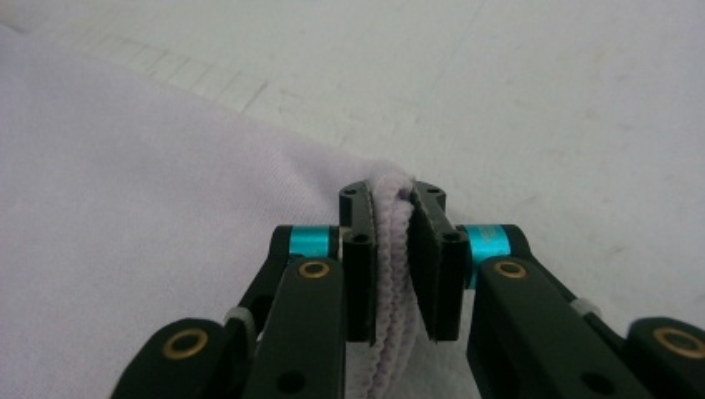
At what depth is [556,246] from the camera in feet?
0.355

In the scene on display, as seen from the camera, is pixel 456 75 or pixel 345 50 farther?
pixel 345 50

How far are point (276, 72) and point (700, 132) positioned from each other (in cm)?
16.6

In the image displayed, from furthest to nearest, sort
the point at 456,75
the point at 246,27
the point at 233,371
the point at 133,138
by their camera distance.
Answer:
the point at 246,27 → the point at 133,138 → the point at 456,75 → the point at 233,371

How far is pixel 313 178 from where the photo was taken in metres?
0.126

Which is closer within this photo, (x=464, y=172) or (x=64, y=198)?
(x=464, y=172)

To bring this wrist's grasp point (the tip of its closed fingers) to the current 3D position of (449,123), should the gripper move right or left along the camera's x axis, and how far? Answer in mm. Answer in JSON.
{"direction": "right", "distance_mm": 29}

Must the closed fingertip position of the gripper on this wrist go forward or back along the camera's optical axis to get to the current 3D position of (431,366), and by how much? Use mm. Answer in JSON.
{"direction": "back", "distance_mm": 20}

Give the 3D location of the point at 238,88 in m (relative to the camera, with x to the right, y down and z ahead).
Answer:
(-0.055, -0.053, 0.175)

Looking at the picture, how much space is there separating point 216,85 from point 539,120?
0.147 metres

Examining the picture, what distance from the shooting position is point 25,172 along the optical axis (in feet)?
0.577

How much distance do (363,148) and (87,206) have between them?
0.122m

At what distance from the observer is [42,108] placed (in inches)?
7.91

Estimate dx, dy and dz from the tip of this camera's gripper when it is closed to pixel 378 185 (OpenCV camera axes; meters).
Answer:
(-0.001, -0.011, -0.005)

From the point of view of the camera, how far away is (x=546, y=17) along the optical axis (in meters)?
0.158

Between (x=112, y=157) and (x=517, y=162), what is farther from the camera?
(x=112, y=157)

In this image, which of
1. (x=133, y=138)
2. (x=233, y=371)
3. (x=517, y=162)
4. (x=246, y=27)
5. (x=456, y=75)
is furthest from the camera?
(x=246, y=27)

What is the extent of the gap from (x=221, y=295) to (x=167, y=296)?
0.071 feet

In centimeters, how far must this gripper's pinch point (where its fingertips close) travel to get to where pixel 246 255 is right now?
5.0

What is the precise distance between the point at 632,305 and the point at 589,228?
0.023 m

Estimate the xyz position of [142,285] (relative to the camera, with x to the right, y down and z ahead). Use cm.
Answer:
(-7.6, 3.1, 13.0)

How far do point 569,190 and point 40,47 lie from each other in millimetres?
317

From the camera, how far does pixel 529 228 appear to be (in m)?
0.113

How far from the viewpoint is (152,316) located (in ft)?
0.404

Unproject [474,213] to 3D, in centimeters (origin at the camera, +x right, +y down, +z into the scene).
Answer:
(4.0, 0.5, 11.9)

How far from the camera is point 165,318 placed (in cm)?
12.2

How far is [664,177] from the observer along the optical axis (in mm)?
113
